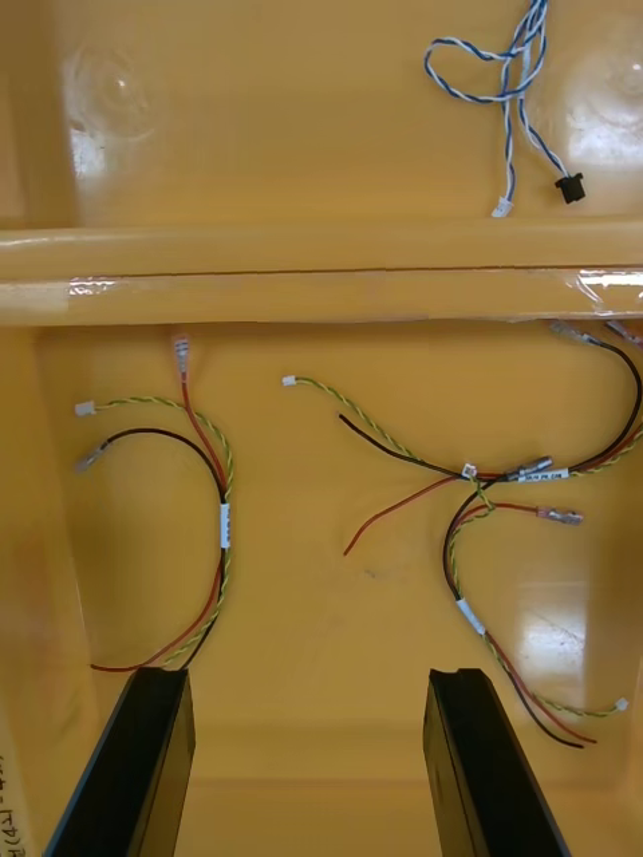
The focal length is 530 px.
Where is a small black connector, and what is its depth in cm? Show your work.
Pixel: (572, 189)
Opposite edges: (568, 175), (574, 201)
Size in pixels = √((574 - 568)² + (201 - 175)²) = 27 px
Physical size ≈ 1.0 cm
Depth = focal length · physical size / size in pixels = 530 · 1.0 / 27 = 19.6 cm
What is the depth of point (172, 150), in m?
0.218
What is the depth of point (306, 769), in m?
0.304
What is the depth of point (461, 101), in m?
0.210
